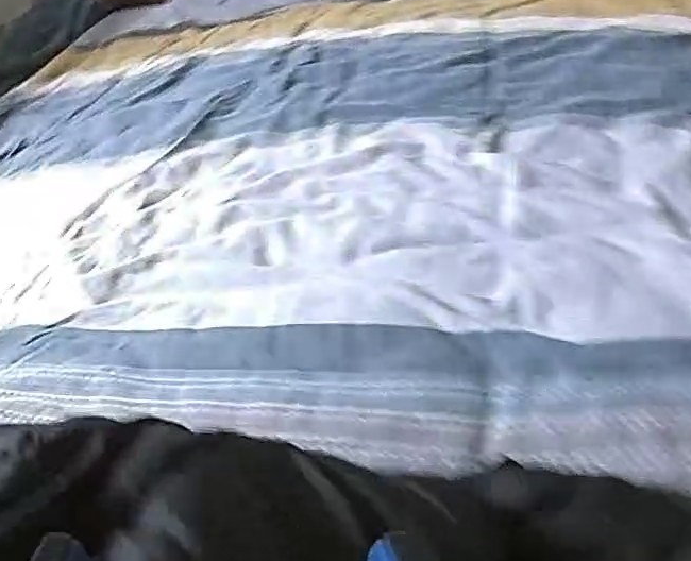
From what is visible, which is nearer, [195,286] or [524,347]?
[524,347]

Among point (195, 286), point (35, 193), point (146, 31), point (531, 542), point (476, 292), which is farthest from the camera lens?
point (146, 31)

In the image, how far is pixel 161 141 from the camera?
2.601 ft

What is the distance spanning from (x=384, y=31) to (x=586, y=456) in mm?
827

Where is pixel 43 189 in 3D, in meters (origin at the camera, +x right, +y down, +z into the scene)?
(-0.384, -0.128, 0.775)

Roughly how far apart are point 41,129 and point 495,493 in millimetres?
991

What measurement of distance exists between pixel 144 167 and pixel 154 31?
73.8 centimetres

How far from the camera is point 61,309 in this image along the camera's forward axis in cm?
53.7

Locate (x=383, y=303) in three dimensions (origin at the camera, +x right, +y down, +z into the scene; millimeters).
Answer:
(27, 16, 460)

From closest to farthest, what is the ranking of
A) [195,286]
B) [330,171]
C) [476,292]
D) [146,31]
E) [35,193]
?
1. [476,292]
2. [195,286]
3. [330,171]
4. [35,193]
5. [146,31]

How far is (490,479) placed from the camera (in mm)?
269

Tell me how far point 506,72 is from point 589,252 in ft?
1.27

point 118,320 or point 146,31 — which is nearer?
point 118,320

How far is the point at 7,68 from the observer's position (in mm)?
1578

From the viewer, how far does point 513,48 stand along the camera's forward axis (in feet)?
2.78

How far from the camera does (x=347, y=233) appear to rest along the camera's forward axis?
0.54 m

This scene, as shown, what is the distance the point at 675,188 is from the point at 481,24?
0.54 metres

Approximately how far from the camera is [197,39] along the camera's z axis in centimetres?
118.5

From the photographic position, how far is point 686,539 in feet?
0.71

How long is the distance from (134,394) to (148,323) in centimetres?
7.8

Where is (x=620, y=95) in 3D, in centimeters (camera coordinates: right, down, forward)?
(31.7, -21.7, 67.9)

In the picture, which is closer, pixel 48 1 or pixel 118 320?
pixel 118 320

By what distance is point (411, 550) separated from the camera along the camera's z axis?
0.10m
